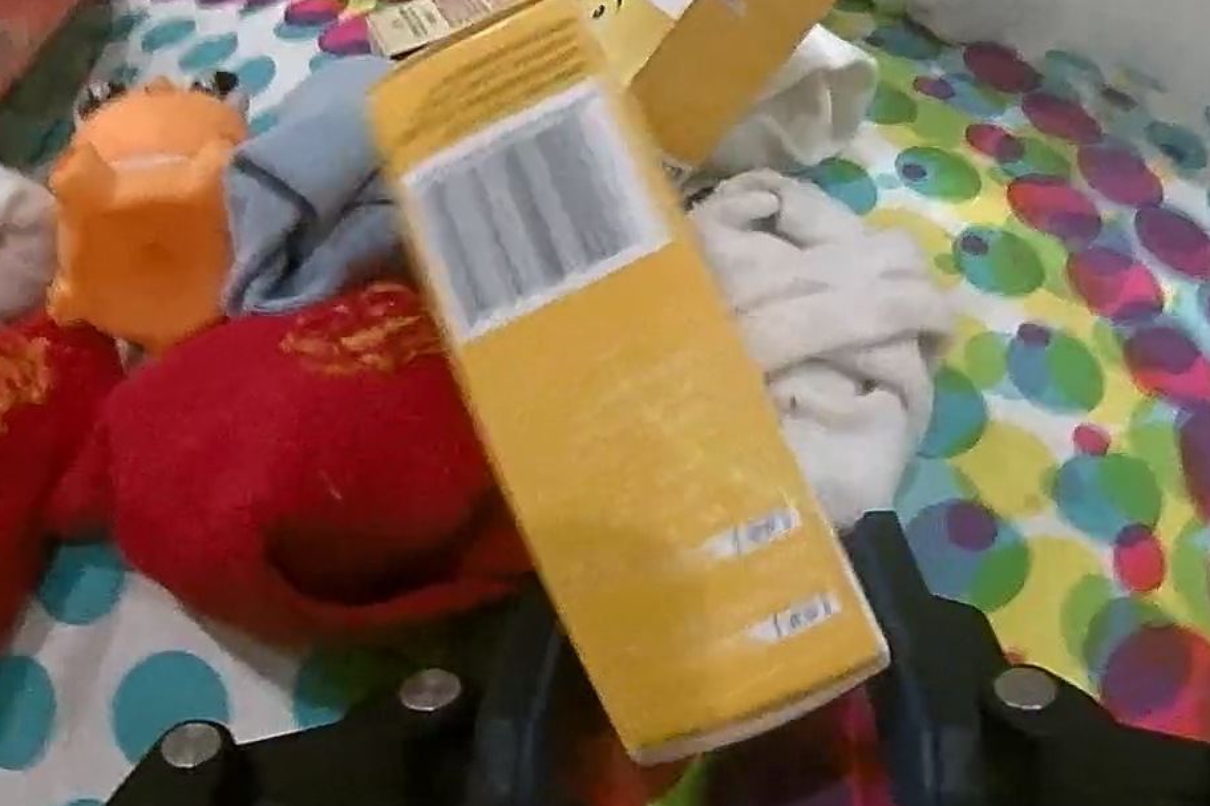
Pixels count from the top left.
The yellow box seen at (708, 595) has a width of 2.9 cm.
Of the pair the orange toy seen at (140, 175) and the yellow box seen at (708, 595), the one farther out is the orange toy.
